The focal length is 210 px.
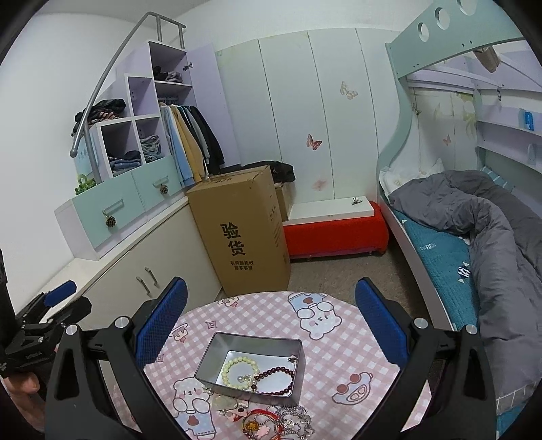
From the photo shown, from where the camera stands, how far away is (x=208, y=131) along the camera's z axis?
1439mm

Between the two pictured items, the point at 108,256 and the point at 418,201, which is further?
the point at 418,201

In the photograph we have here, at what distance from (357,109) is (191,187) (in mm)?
1341

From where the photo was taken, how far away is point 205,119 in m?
1.504

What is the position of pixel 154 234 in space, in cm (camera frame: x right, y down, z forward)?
(-56.1, 6.6, 90.3)

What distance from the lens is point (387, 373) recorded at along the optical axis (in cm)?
21.7

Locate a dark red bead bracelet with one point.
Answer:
[274,376]

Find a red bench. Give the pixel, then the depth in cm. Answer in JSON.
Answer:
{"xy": [335, 234], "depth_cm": 143.6}

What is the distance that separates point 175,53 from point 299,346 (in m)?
1.980

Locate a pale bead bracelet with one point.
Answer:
[237,372]

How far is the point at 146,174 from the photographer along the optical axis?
0.976 meters

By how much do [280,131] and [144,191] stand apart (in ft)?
3.585

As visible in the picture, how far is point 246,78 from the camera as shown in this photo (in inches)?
54.43

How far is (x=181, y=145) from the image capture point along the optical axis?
118.2 centimetres

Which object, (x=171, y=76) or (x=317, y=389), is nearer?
(x=317, y=389)

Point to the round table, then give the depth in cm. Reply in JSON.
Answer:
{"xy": [355, 359], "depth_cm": 26.0}

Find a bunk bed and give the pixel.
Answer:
(474, 220)

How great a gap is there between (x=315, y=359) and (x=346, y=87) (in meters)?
1.658

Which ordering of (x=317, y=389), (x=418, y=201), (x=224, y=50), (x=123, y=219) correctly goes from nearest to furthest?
(x=317, y=389), (x=123, y=219), (x=418, y=201), (x=224, y=50)

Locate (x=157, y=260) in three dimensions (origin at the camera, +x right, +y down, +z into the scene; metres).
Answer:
(-0.548, 0.192, 0.903)

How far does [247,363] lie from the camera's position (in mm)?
296

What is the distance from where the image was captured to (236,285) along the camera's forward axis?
4.486ft

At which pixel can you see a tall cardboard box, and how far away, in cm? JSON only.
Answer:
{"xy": [244, 230], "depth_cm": 116.2}
